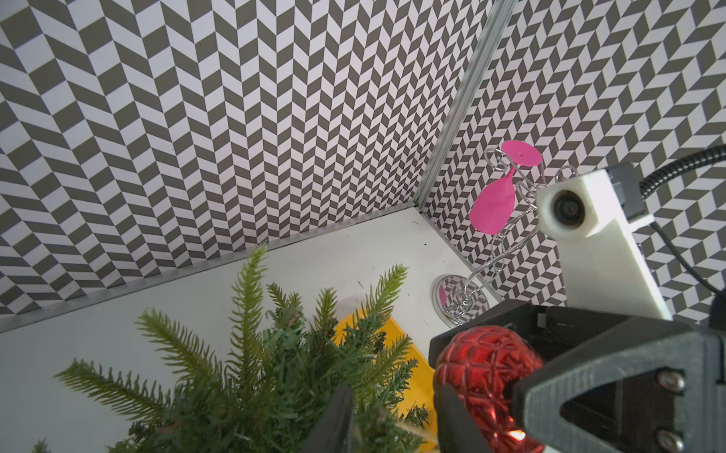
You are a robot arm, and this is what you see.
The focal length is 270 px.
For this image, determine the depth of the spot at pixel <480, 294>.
64.0 centimeters
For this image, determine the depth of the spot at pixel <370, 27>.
42.7 centimeters
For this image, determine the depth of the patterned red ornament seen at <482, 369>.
10.3 centimeters
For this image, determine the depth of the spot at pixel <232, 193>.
49.2 centimeters
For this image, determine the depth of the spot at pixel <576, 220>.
14.4 centimeters
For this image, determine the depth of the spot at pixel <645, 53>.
40.7 centimeters
